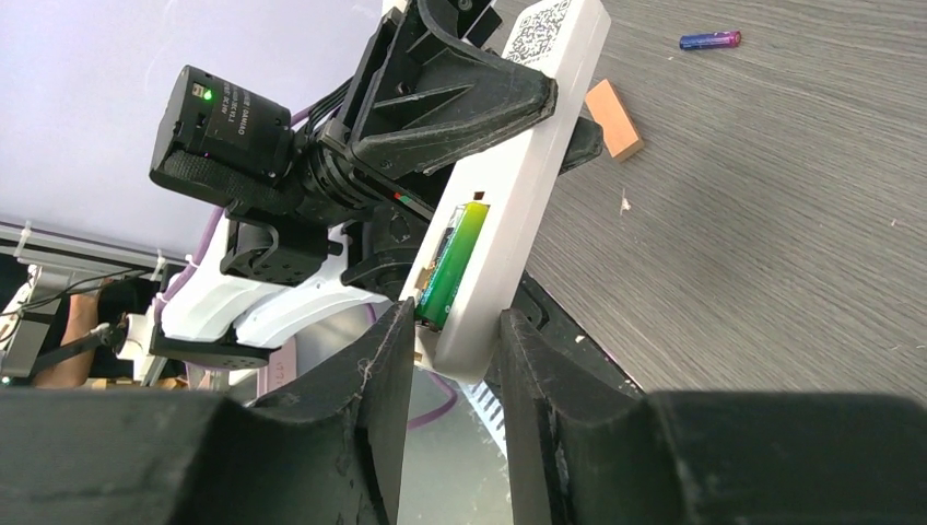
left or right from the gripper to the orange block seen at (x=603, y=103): right
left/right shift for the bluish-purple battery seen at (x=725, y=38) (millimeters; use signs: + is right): 196
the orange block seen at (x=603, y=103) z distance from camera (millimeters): 408
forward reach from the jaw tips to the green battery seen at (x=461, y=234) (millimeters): 23
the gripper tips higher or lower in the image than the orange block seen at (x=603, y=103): lower
